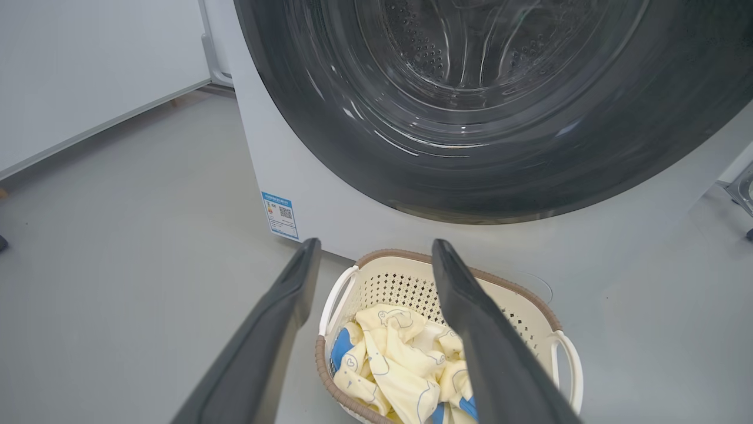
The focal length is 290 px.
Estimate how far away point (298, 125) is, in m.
0.376
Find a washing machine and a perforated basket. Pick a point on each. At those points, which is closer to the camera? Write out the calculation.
Washing machine: pixel (521, 128), depth ≈ 31.8 cm
Perforated basket: pixel (388, 278), depth ≈ 48.1 cm
Comparison: 31.8 < 48.1
Closer to the camera: washing machine
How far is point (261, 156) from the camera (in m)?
0.481
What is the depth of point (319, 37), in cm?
33.2
